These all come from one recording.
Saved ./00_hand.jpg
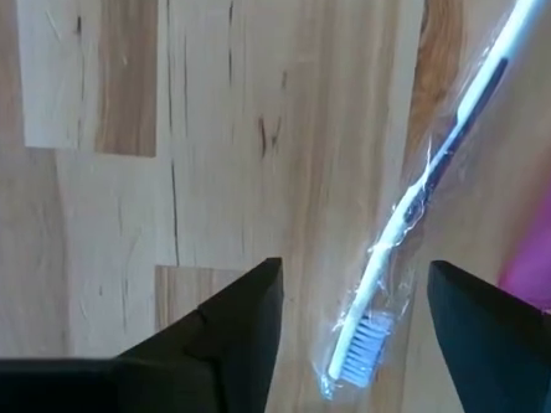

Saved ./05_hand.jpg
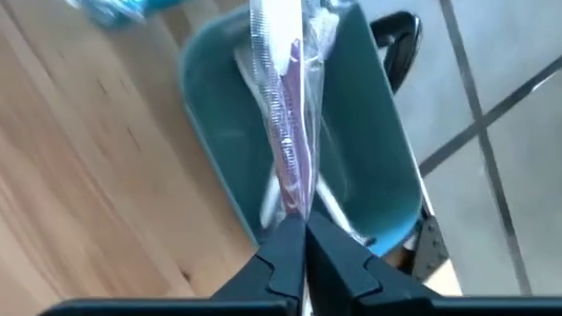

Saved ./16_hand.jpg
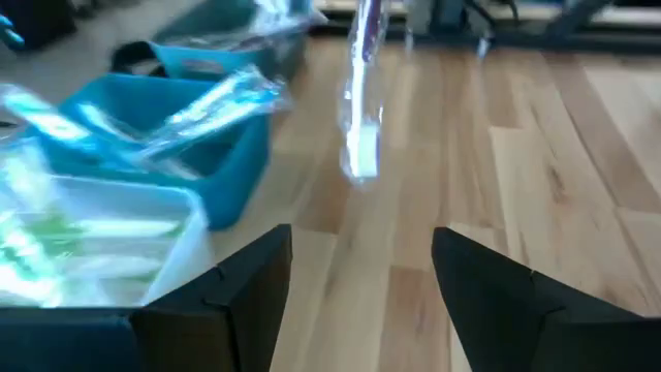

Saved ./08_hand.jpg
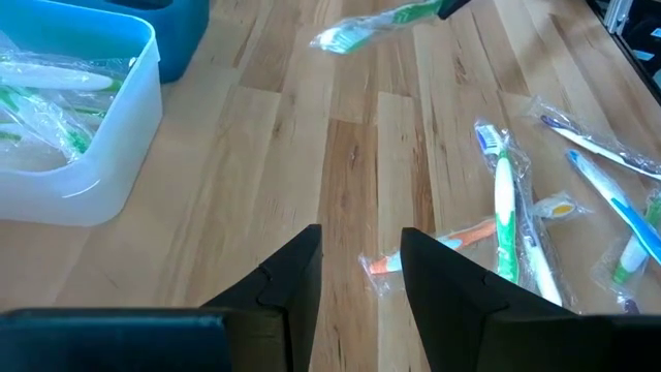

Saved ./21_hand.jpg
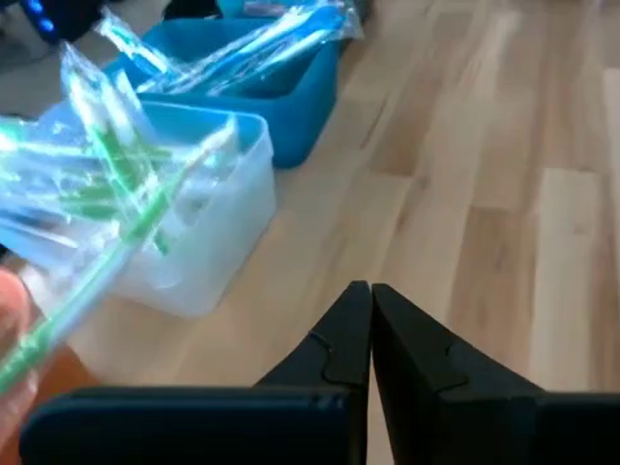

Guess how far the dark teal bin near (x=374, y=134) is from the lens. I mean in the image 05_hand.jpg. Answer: Roughly 0.299 m.
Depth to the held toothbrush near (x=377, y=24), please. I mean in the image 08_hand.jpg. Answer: 0.203 m.
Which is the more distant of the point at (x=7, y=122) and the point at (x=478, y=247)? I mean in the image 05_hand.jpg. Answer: The point at (x=478, y=247).
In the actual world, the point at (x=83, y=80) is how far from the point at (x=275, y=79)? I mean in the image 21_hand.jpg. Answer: 0.137 m or so.
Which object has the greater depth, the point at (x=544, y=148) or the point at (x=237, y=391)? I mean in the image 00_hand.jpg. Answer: That's the point at (x=544, y=148).
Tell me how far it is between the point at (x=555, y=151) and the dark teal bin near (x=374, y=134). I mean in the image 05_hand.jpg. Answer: ~2.554 m
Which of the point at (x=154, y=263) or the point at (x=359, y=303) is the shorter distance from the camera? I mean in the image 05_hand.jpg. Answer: The closer one is the point at (x=359, y=303).
